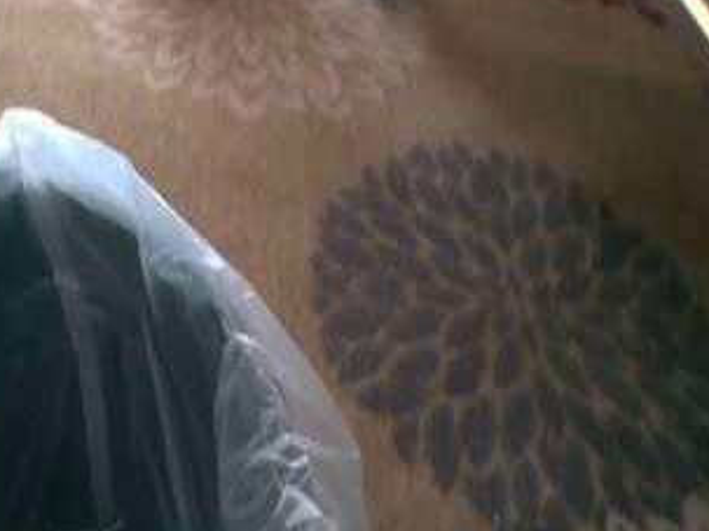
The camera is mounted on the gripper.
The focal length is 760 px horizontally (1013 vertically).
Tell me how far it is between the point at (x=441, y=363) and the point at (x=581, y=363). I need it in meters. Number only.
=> 0.122
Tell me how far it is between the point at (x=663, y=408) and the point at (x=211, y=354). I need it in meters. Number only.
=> 0.520
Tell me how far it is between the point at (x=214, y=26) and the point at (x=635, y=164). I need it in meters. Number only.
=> 0.473
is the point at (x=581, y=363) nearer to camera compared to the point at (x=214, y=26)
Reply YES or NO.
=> YES.
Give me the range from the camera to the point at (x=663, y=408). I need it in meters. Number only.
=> 0.640
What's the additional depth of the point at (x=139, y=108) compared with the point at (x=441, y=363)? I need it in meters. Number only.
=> 0.125
